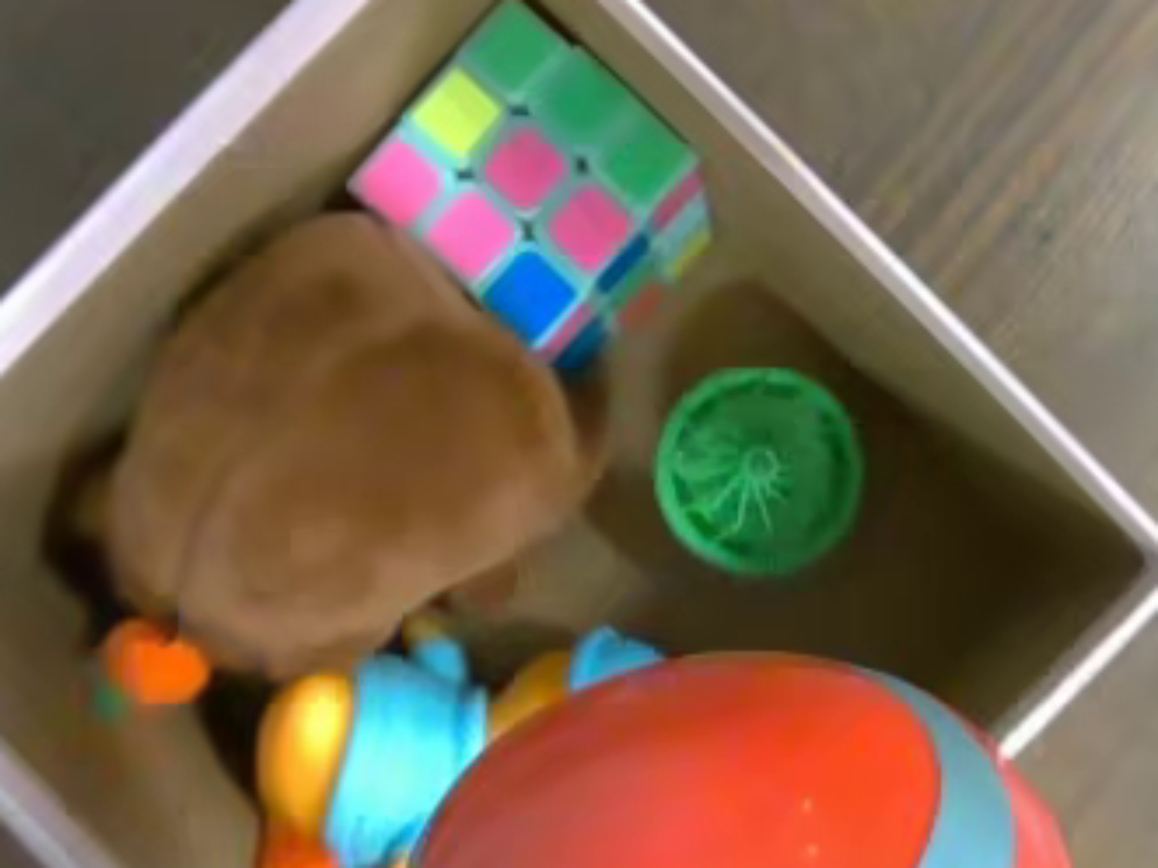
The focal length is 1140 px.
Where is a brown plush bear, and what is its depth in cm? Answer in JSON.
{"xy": [362, 446], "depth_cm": 22.6}
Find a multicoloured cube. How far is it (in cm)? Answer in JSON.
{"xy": [533, 169], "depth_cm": 24.8}
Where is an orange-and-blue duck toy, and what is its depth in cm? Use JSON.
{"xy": [376, 736], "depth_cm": 25.3}
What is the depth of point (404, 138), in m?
0.248
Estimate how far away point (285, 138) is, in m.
0.229
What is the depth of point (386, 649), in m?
0.294
